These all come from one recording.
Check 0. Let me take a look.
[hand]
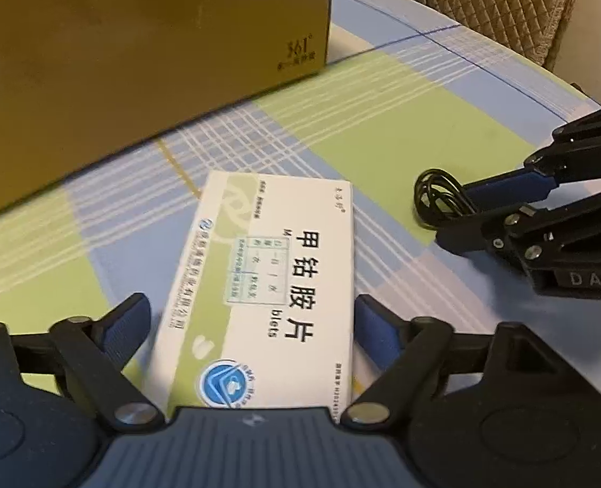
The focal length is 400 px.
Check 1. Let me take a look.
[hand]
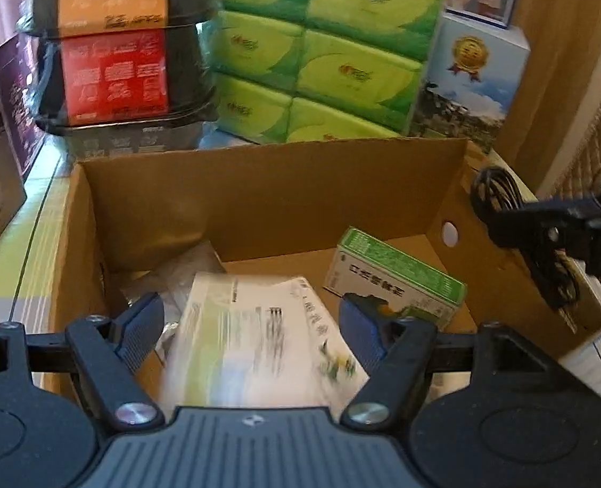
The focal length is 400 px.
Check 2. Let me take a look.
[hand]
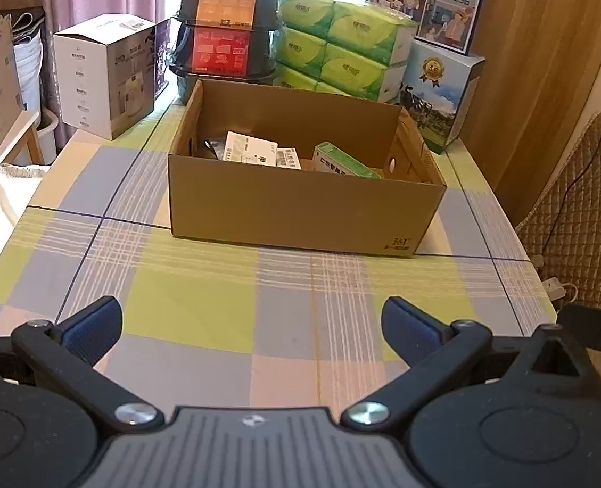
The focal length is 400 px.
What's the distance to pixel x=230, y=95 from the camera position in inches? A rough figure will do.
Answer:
23
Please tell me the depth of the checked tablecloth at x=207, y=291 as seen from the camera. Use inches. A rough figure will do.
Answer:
18
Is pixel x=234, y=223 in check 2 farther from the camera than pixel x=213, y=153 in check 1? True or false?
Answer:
True
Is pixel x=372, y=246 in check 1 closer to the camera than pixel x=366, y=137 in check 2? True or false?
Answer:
True
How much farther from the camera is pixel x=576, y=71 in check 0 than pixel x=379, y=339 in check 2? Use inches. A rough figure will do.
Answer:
8
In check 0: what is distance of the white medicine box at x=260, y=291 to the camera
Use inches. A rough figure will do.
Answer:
6
